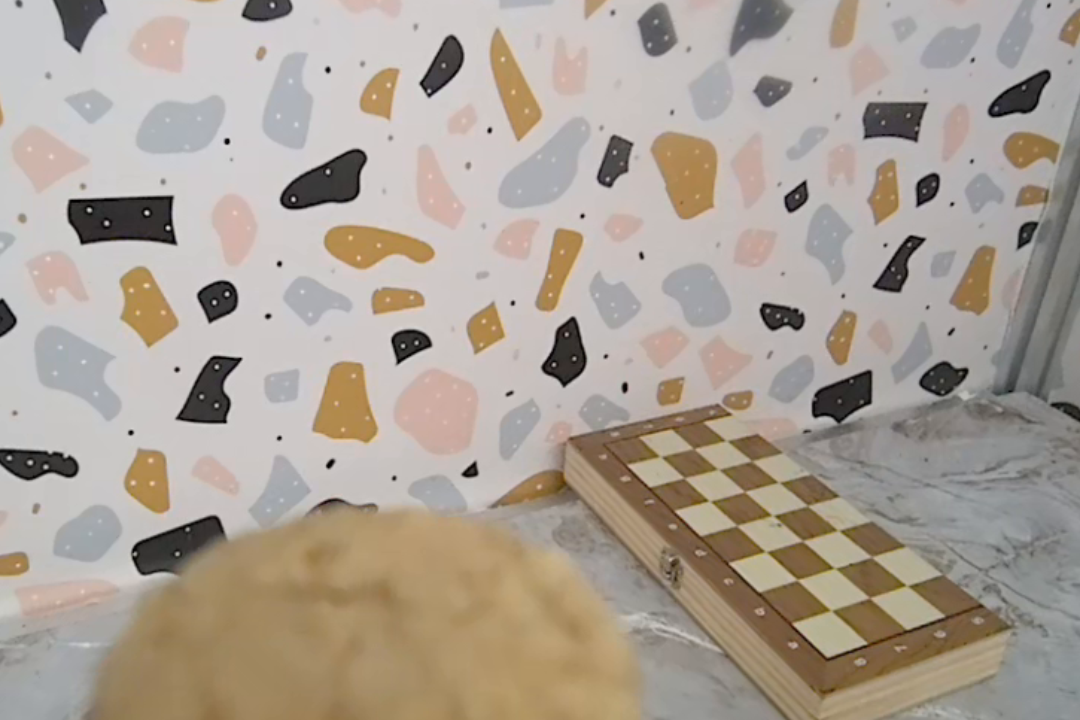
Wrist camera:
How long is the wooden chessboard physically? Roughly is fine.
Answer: 24 centimeters.
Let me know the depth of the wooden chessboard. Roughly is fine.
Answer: 51 centimeters.
